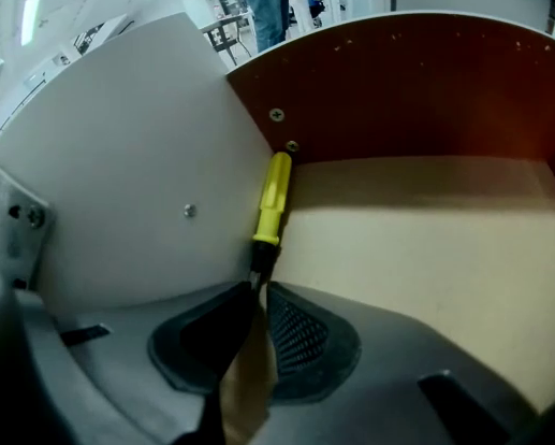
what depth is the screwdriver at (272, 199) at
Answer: It's roughly 12.4 centimeters from the lens.
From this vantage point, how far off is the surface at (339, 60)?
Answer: Estimated at 6.2 centimeters.
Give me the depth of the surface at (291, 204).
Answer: Close to 14.0 centimeters.
